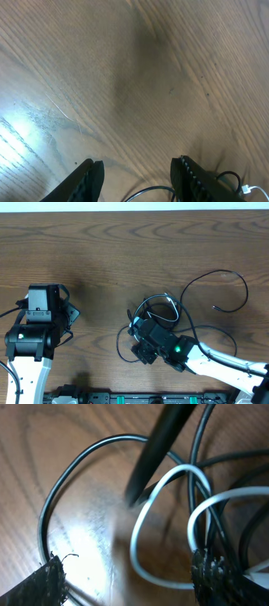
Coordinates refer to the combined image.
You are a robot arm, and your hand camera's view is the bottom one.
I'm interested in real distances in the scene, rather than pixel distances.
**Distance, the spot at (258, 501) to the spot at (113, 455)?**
11.2 cm

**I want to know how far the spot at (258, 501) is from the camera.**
13.3 cm

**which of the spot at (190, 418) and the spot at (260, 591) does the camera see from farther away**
the spot at (190, 418)

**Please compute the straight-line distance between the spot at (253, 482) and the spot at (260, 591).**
9.9 cm

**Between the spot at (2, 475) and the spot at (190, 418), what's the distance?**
16.7 cm

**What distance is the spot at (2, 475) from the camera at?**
15.4 cm

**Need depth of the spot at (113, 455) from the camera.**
14.6 cm

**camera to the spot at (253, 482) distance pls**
13.5 cm

